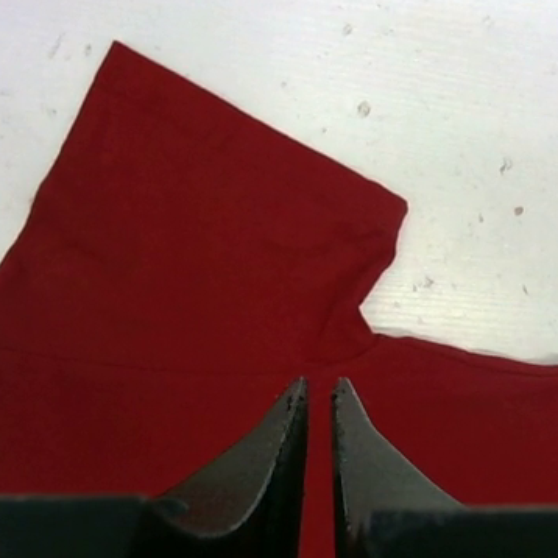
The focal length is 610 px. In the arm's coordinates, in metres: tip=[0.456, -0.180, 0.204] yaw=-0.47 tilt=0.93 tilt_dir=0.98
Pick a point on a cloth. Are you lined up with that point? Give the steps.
Cloth: pixel (194, 261)
Spot straight below the gripper: (271, 391)
Gap right in the image ≈ -0.042 m
Gap up in the image ≈ 0.068 m
Image right, in the arm's axes = (cos(yaw), sin(yaw)) = (cos(-0.47), sin(-0.47)) = (0.892, -0.453)
Image up, in the arm's axes = (-sin(yaw), cos(yaw)) = (0.453, 0.892)
Move = gap right · image right + gap up · image up = -0.042 · (0.892, -0.453) + 0.068 · (0.453, 0.892) = (-0.007, 0.080) m
New position = tip + move = (0.456, -0.180) + (-0.007, 0.080) = (0.449, -0.100) m
Distance to move = √((-0.007)² + 0.080²) = 0.080 m
Lined up (within 0.02 m)? 0.080 ≥ 0.02, so no
